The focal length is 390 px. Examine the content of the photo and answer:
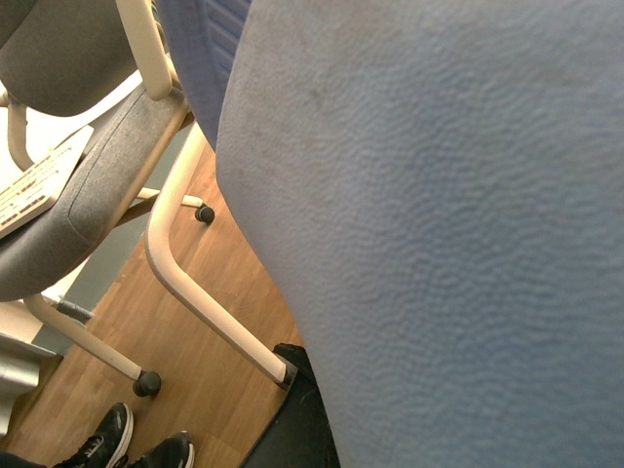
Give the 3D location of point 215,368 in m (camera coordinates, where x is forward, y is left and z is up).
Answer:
(0.991, 0.244, -0.327)

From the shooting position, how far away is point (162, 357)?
3.774 ft

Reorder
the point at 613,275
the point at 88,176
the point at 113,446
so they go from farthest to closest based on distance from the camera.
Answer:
the point at 113,446
the point at 88,176
the point at 613,275

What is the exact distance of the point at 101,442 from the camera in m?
0.96

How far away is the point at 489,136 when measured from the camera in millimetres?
76

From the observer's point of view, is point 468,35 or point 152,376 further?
point 152,376

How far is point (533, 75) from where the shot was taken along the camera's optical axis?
0.07 m

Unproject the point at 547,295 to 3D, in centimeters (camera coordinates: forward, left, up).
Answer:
(6.8, -4.2, -1.0)

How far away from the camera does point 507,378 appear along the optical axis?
7.1 centimetres

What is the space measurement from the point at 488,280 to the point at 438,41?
50mm

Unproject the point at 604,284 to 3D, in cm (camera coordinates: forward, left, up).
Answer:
(6.2, -4.7, -0.7)

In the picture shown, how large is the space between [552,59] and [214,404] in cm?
99.0

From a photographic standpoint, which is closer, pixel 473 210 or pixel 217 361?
pixel 473 210

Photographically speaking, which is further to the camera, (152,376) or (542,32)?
(152,376)

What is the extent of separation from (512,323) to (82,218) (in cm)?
54.4

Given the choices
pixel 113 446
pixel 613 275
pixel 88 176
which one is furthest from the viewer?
pixel 113 446

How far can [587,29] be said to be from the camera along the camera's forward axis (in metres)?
0.07

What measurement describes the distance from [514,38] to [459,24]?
11 mm

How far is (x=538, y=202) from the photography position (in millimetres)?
70

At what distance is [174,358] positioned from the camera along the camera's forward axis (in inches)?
43.92

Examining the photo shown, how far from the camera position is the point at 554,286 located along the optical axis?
0.07 m

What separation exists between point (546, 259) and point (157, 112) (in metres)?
0.58
